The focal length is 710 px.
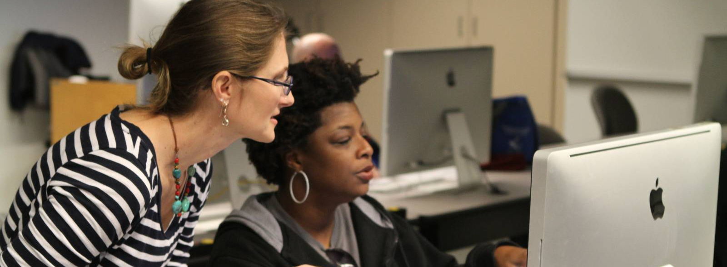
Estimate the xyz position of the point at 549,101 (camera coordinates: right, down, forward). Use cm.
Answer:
(126, -22, 480)

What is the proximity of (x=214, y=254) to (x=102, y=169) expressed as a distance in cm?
36

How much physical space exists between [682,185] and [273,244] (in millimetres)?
689

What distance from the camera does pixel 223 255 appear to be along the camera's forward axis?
4.13ft

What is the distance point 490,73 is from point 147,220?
1.83 meters

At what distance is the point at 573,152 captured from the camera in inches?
34.0

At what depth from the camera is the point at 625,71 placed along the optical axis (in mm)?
4582

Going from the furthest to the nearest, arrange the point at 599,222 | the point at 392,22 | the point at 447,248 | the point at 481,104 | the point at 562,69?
the point at 392,22, the point at 562,69, the point at 481,104, the point at 447,248, the point at 599,222

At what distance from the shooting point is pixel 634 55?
14.9 feet

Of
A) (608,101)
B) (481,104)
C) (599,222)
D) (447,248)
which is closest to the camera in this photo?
(599,222)

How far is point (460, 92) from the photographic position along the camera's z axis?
2617 mm

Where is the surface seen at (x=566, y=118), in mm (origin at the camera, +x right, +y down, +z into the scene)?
(1369, -99, 4770)

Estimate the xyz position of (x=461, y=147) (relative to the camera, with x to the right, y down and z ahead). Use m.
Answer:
(0.37, 0.05, 2.64)

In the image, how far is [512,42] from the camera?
4891 millimetres

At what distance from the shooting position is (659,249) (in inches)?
40.0

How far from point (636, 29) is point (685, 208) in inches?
149

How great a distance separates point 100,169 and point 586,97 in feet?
13.9

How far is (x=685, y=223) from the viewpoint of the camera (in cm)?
107

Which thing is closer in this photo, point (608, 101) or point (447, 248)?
point (447, 248)

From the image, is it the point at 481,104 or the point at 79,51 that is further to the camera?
the point at 79,51

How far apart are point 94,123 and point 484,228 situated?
1.54 m

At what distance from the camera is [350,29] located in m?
5.99

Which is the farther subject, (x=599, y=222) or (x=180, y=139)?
(x=180, y=139)
